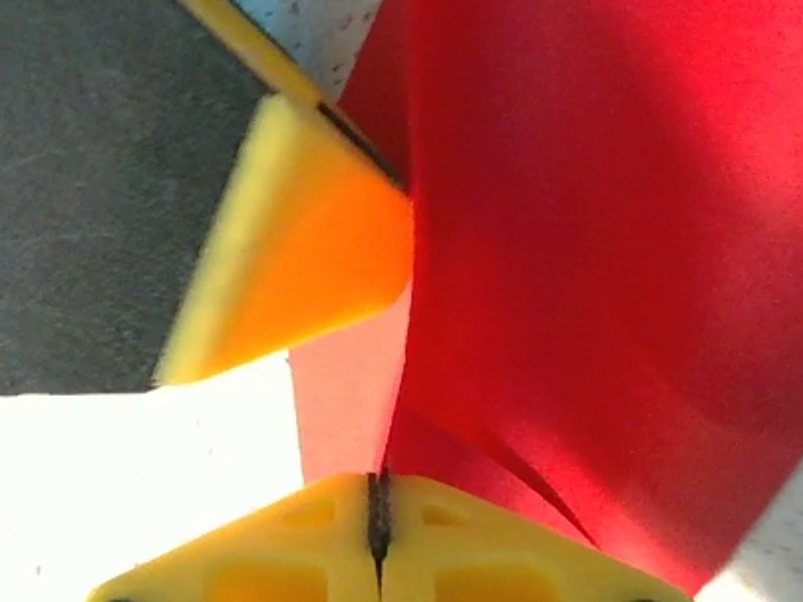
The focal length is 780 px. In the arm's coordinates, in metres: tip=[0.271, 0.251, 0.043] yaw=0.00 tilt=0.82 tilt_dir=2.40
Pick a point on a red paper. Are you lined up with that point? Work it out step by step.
Red paper: pixel (696, 22)
Going straight down, the gripper lands at: (522, 459)
Offset right in the picture ~ 0.029 m
Offset up in the picture ~ 0.063 m
Picture right, in the arm's axes = (cos(yaw), sin(yaw)) = (cos(0.00), sin(0.00)) = (1.000, 0.000)
Picture up, in the arm's axes = (-sin(yaw), cos(yaw)) = (0.000, 1.000)
Move = offset right * picture right + offset up * picture up = 0.029 * (1.000, 0.000) + 0.063 * (0.000, 1.000) = (0.029, 0.063) m
Target = tip + move = (0.271, 0.251) + (0.029, 0.063) = (0.300, 0.314) m
Distance to move = sqrt(0.029**2 + 0.063**2) = 0.069 m
Lined up (within 0.02 m)? 0.069 >= 0.02, so no
